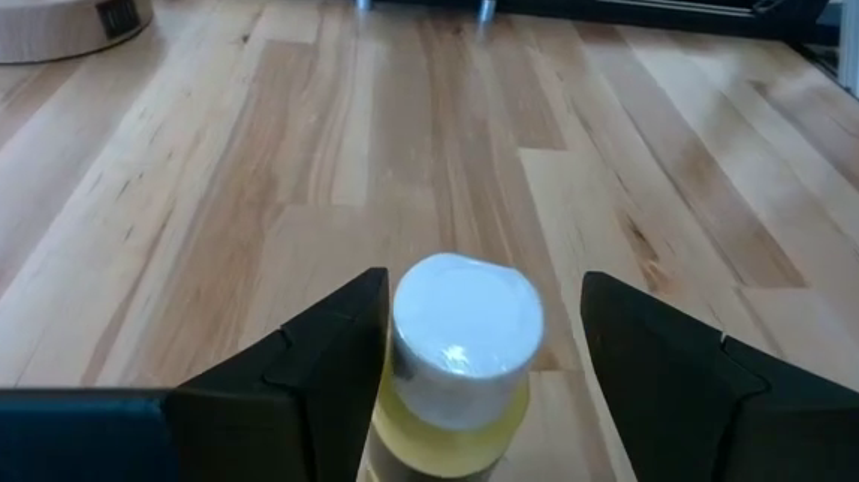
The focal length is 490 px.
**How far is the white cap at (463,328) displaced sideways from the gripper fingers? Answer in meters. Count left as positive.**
0.007

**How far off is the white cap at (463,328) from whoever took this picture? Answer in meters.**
0.082

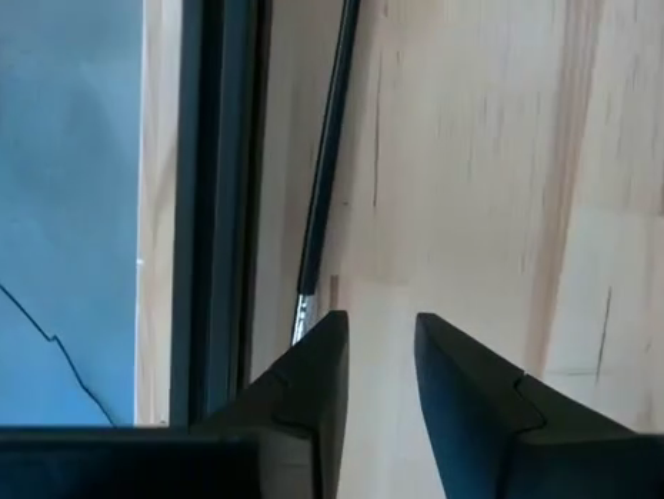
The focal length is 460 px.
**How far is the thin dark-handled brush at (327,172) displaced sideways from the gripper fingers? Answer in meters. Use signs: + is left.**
0.015

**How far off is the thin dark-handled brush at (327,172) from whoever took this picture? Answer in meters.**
0.140

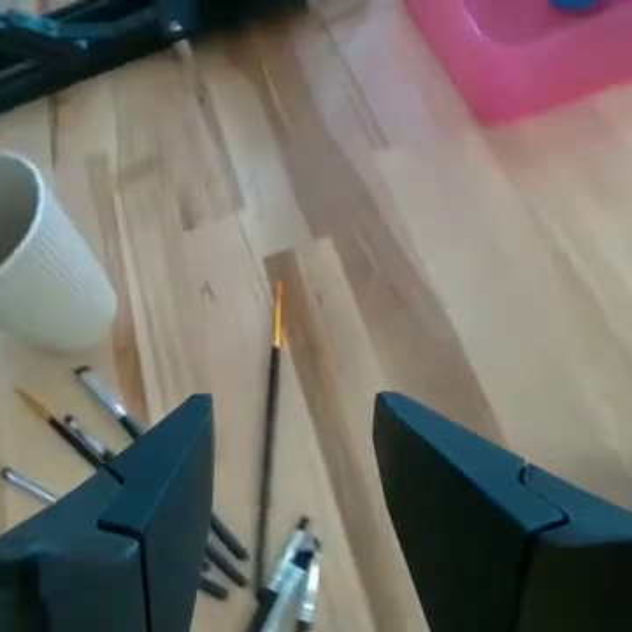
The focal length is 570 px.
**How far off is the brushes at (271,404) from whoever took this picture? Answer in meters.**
0.309

